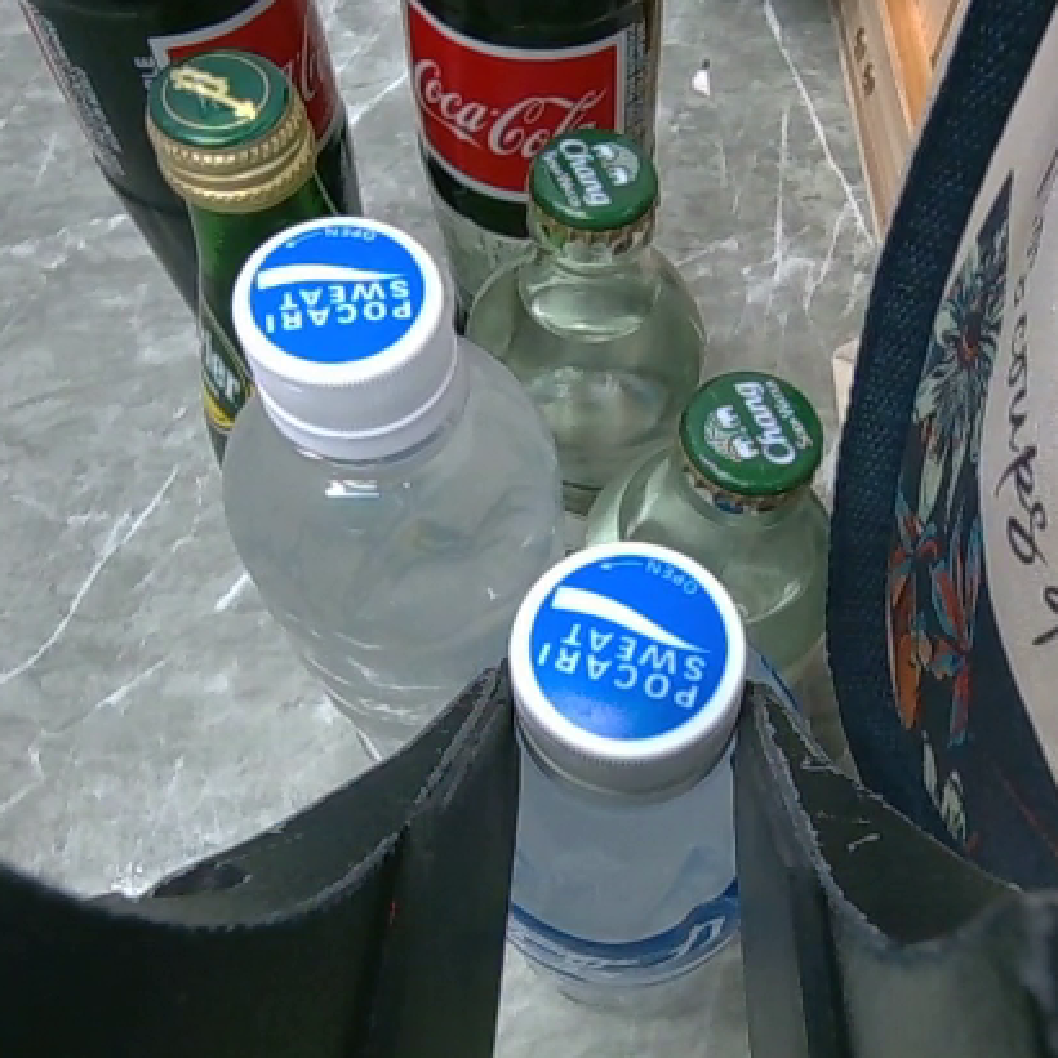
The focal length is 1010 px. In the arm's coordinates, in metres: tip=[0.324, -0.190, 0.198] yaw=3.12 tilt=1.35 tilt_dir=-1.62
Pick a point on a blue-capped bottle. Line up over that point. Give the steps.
Blue-capped bottle: pixel (630, 661)
Going straight down, the gripper lands at: (635, 699)
Offset right in the image ≈ -0.003 m
Offset up in the image ≈ -0.004 m
Image right, in the arm's axes = (cos(yaw), sin(yaw)) = (cos(3.12), sin(3.12)) = (-1.000, 0.022)
Image up, in the arm's axes = (-sin(yaw), cos(yaw)) = (-0.022, -1.000)
Move = offset right × image right + offset up × image up = -0.003 × (-1.000, 0.022) + (-0.004) × (-0.022, -1.000) = (0.003, 0.004) m
Goal = tip + move = (0.324, -0.190) + (0.003, 0.004) = (0.327, -0.186) m
Length of the move = √(0.003² + 0.004²) = 0.005 m
Lined up already (within 0.02 m)? 0.005 < 0.02, so yes
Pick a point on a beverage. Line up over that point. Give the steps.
Beverage: pixel (396, 519)
Going straight down, the gripper lands at: (635, 699)
Offset right in the image ≈ -0.041 m
Offset up in the image ≈ 0.034 m
Image right, in the arm's axes = (cos(yaw), sin(yaw)) = (cos(3.12), sin(3.12)) = (-1.000, 0.022)
Image up, in the arm's axes = (-sin(yaw), cos(yaw)) = (-0.022, -1.000)
Move = offset right × image right + offset up × image up = -0.041 × (-1.000, 0.022) + 0.034 × (-0.022, -1.000) = (0.040, -0.035) m
Goal = tip + move = (0.324, -0.190) + (0.040, -0.035) = (0.364, -0.225) m
Length of the move = √(0.040² + (-0.035)²) = 0.053 m
Lined up already (within 0.02 m)? 0.053 ≥ 0.02, so no
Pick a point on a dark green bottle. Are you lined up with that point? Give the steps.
Dark green bottle: pixel (228, 127)
Going straight down, the gripper lands at: (635, 699)
Offset right in the image ≈ -0.078 m
Offset up in the image ≈ 0.101 m
Image right, in the arm's axes = (cos(yaw), sin(yaw)) = (cos(3.12), sin(3.12)) = (-1.000, 0.022)
Image up, in the arm's axes = (-sin(yaw), cos(yaw)) = (-0.022, -1.000)
Move = offset right × image right + offset up × image up = -0.078 × (-1.000, 0.022) + 0.101 × (-0.022, -1.000) = (0.076, -0.103) m
Goal = tip + move = (0.324, -0.190) + (0.076, -0.103) = (0.400, -0.293) m
Length of the move = √(0.076² + (-0.103)²) = 0.128 m
Lined up (within 0.02 m)? 0.128 ≥ 0.02, so no
